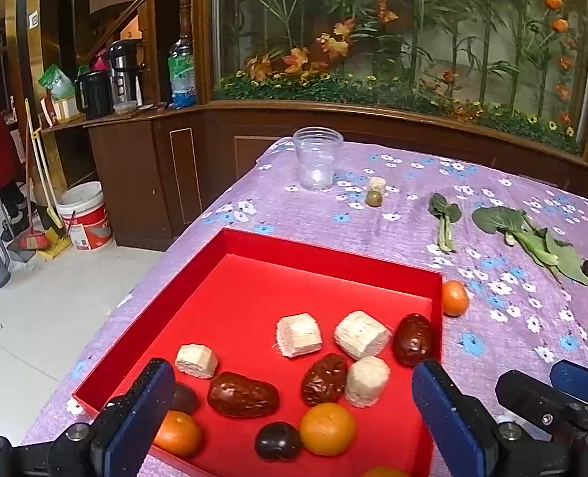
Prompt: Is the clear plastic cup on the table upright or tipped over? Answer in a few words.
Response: Upright

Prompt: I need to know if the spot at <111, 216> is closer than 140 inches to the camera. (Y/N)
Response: Y.

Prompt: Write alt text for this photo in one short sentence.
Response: A robot gripper reaches over a red tray of fruit and pale chunks on a purple floral tablecloth.

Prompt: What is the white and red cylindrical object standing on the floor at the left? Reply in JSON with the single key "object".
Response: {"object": "bucket"}

